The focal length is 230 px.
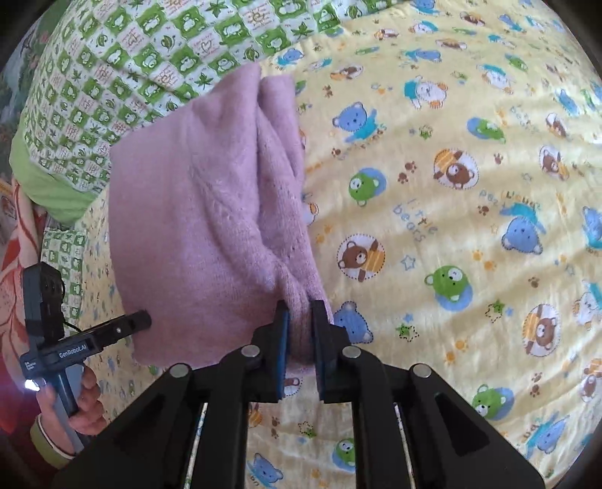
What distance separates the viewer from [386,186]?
0.454 feet

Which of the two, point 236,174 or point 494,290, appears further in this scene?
point 236,174

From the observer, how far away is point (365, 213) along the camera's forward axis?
0.143 meters

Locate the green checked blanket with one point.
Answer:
(124,68)

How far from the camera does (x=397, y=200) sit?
5.24 inches

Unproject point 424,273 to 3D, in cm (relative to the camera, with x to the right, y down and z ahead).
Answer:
(7.0, 1.4, 11.4)

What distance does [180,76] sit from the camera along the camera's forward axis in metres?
0.230

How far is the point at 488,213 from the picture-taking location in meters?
0.100

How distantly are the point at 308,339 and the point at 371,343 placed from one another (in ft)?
0.125

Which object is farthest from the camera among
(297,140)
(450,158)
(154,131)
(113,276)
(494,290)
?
(113,276)

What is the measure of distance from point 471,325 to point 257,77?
240 mm

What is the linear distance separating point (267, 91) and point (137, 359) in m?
0.298

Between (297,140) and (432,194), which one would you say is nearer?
(432,194)

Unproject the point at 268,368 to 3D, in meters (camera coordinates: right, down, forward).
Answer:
(-0.011, 0.042, 0.073)

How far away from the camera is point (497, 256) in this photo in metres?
0.093

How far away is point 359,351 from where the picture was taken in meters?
0.075

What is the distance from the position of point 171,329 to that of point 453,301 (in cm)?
20.4

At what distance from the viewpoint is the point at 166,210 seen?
6.42 inches
